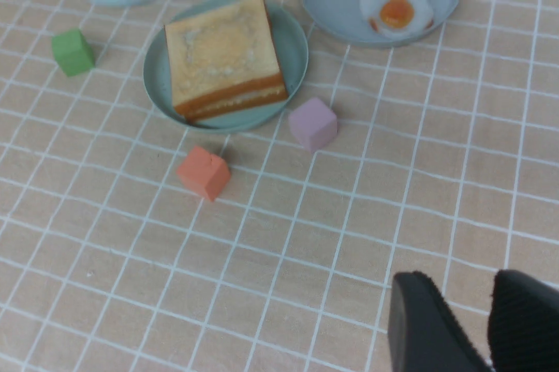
Input: Reading the scene right to left like a line of text, which comes first, the toast at (x=226, y=76) or the green cube at (x=72, y=50)?
a. the toast b. the green cube
Output: a.
Input: Moving the center of a region of interest from the green cube at (x=72, y=50) over to the toast at (x=226, y=76), is the horizontal move to the right or left?
a. right b. left
Output: a.
Input: To centre the fried egg at (x=399, y=18) by trimming the frame, which side should I trim, right or left?
a. right b. left
Output: b.
